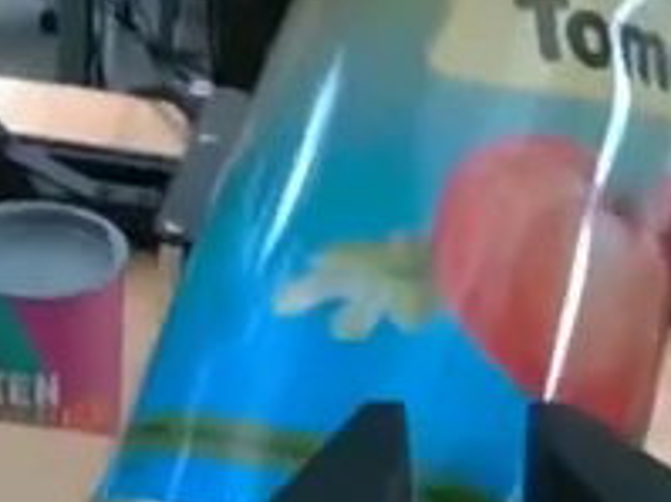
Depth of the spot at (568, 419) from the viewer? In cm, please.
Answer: The distance between the lens and the spot at (568, 419) is 10.2 cm.
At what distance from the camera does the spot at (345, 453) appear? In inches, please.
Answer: The spot at (345, 453) appears at a camera distance of 3.6 in.
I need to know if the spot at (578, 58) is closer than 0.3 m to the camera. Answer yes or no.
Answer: Yes.
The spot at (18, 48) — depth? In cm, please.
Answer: The spot at (18, 48) has a depth from the camera of 277.1 cm.
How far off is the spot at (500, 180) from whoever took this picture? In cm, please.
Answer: The spot at (500, 180) has a depth from the camera of 13.1 cm.
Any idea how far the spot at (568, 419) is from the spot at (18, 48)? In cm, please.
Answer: A straight line from the spot at (568, 419) to the spot at (18, 48) would be 283.5 cm long.
